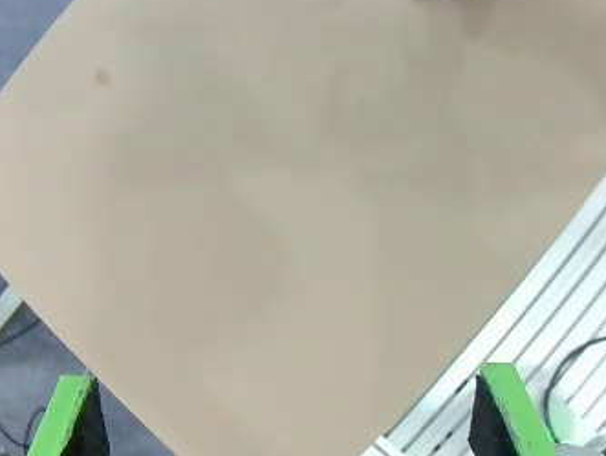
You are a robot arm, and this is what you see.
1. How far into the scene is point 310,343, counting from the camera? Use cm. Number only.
68.8
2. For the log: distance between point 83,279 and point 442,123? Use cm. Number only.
43.1
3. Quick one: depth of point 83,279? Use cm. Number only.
72.7
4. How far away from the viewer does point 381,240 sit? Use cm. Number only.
68.2
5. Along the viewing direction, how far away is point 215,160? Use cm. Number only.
71.0
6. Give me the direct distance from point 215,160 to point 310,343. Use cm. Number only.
22.0
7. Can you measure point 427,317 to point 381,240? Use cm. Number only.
9.2
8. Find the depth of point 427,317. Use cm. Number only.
67.2
